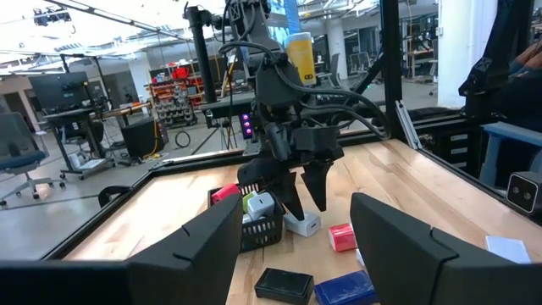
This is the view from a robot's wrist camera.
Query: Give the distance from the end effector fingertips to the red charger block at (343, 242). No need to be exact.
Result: 11 in
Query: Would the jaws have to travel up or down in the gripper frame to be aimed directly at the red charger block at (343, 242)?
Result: down
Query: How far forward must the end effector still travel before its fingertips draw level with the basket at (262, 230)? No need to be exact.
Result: 9 in
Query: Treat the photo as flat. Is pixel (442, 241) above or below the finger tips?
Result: below
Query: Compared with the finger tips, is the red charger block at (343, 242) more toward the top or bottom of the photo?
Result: bottom
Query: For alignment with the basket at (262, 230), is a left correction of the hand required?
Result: yes
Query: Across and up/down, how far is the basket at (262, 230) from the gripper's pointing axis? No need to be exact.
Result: left 1 in, down 7 in
